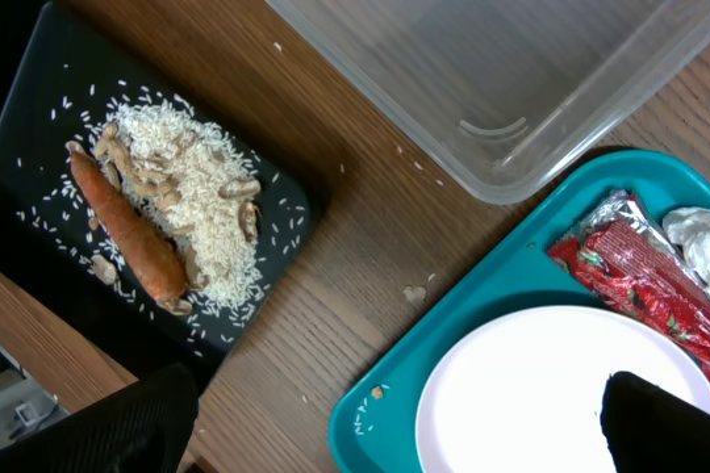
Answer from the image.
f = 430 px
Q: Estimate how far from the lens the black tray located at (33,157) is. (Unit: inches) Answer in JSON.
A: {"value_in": 12.7}
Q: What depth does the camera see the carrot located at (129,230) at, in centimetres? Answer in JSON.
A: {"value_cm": 29.1}
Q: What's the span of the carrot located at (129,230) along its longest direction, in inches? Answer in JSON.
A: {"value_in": 5.5}
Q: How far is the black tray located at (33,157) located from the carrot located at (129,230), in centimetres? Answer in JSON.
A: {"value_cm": 11.4}
